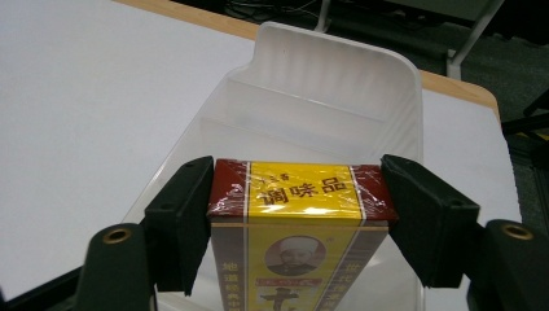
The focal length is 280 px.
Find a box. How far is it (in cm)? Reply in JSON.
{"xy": [302, 217], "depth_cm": 7.4}
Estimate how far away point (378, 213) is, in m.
0.076
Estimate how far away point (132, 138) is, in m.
0.257
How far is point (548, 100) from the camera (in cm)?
103.9
